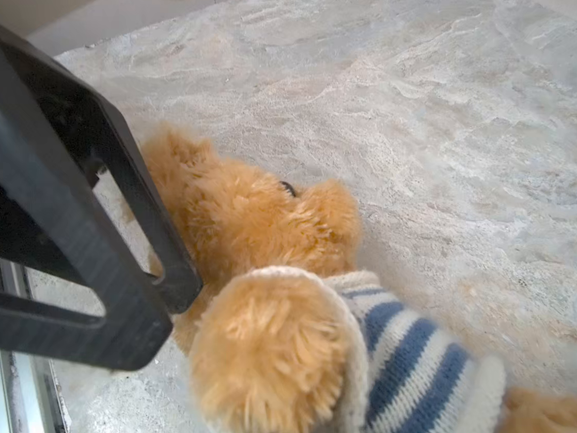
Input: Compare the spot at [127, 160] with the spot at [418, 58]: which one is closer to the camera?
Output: the spot at [127, 160]
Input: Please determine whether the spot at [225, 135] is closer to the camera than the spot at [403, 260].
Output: no
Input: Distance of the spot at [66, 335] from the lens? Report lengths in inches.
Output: around 3.1in
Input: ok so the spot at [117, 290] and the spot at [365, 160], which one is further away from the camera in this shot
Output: the spot at [365, 160]
